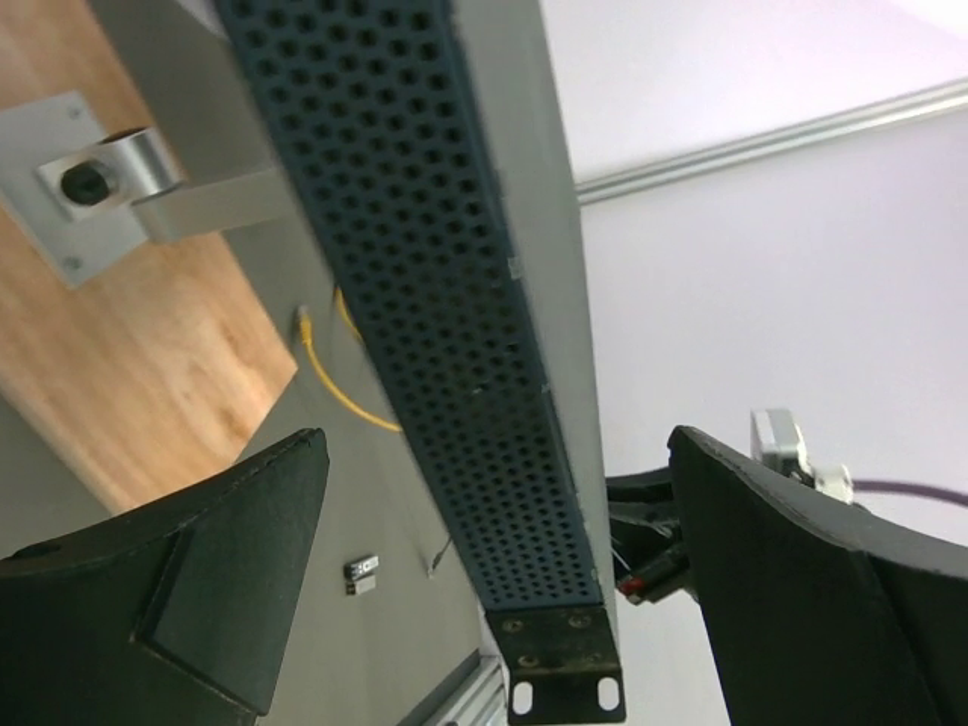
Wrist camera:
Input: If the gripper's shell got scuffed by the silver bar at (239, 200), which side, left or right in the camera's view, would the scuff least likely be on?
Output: right
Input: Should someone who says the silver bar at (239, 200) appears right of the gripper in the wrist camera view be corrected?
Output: yes
